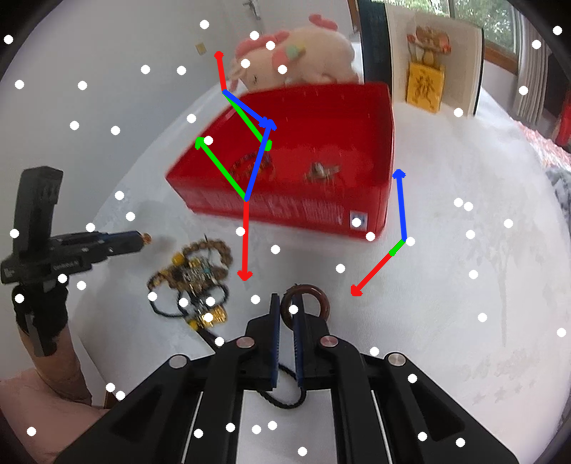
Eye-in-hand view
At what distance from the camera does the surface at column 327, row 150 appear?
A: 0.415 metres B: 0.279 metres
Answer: B
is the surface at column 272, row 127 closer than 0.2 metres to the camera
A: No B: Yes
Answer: A
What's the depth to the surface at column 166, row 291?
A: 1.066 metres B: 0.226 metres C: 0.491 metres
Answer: B
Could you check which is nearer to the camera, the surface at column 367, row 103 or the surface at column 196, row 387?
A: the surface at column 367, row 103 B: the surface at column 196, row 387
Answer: B
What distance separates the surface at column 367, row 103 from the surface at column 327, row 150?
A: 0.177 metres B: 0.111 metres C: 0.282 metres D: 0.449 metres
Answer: B
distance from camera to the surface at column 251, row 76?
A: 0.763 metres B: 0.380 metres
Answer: B
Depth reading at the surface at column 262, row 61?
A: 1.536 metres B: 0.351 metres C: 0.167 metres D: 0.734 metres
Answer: B
